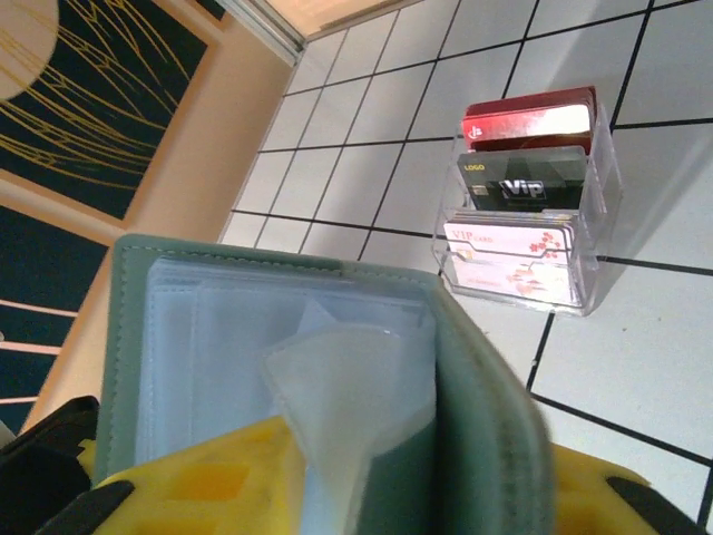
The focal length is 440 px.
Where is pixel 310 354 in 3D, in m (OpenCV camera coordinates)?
(-0.010, 0.017, 0.092)

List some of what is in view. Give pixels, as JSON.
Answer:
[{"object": "clear card stand", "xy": [524, 201]}]

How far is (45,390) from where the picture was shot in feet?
2.03

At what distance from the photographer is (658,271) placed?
10.38 inches

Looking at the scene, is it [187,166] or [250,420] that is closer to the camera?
[250,420]

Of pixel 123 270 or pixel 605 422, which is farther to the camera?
pixel 605 422

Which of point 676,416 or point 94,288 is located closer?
point 676,416

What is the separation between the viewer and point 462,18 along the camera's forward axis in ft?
1.54

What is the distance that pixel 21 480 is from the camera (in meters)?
0.14

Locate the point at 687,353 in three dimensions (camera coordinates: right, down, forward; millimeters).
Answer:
(183, 45, 240)

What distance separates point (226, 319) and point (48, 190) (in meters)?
0.62

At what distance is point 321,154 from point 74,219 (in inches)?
14.24

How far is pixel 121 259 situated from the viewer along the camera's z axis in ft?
0.37

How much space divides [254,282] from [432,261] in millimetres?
287

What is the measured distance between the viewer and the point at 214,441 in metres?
0.08

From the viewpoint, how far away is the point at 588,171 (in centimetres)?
25.6

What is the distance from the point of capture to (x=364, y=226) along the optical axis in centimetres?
45.5
